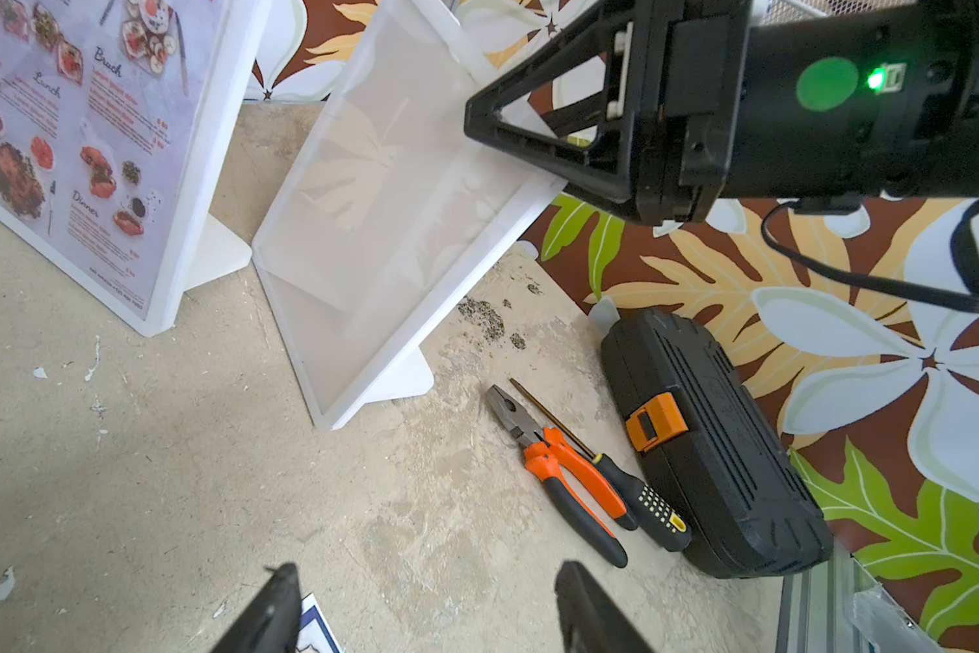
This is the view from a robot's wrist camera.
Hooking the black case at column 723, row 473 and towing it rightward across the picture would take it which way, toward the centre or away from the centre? away from the centre
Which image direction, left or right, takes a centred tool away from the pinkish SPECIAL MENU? right
